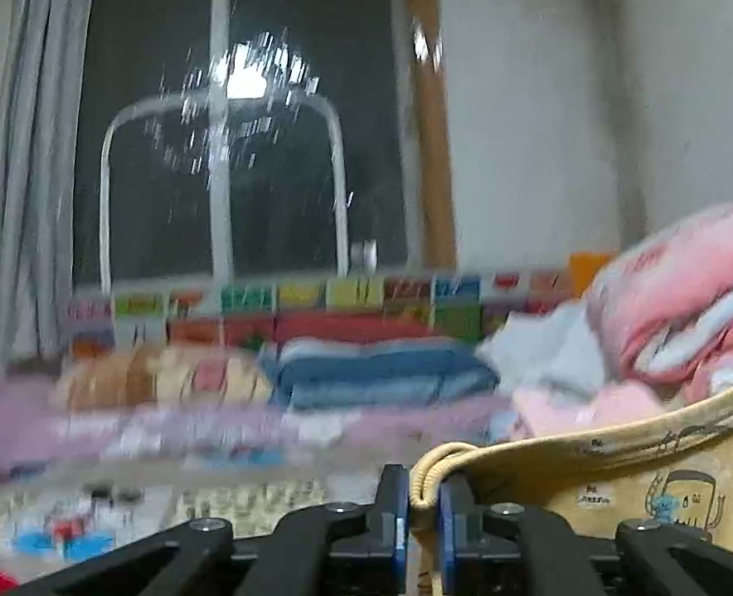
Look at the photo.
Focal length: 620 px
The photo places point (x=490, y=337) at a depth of 2.00 m.
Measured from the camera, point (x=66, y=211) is 1.76 m away.
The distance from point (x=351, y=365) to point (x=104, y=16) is 1.50 m.
